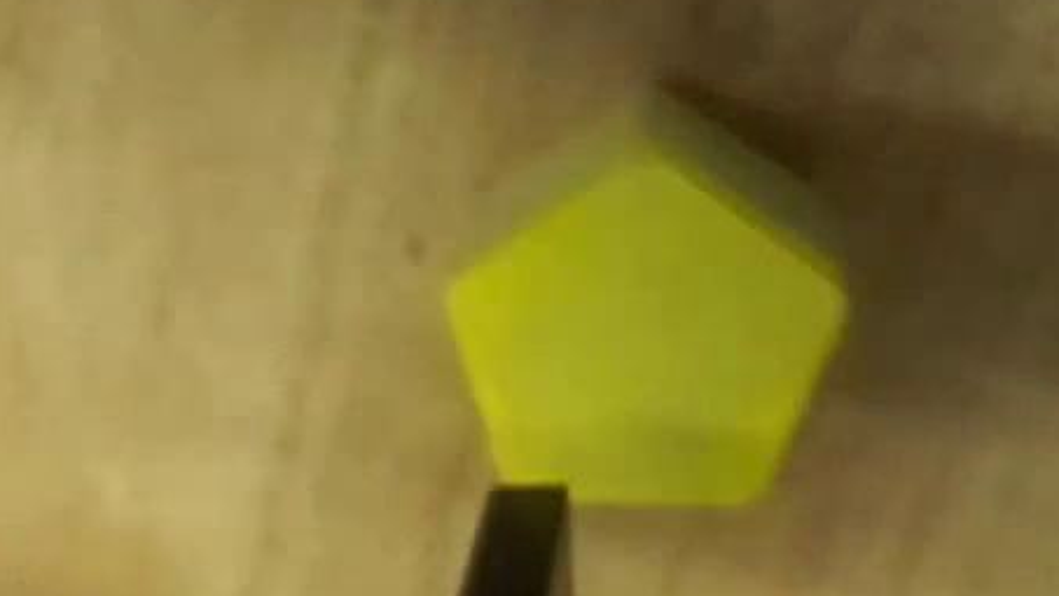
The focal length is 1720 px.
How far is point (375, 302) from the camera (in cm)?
21.2
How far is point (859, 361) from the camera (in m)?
0.22
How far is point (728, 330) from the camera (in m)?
0.17
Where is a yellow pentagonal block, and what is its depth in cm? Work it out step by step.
Location: (648, 307)
Endpoints: (492, 239), (804, 409)
Size in pixels = sqrt((804 - 492)^2 + (409 - 239)^2) = 355 px
True size ≈ 3.6 cm
Distance from the camera = focal length * true size / size in pixels = 1720 * 3.6 / 355 = 17.4 cm
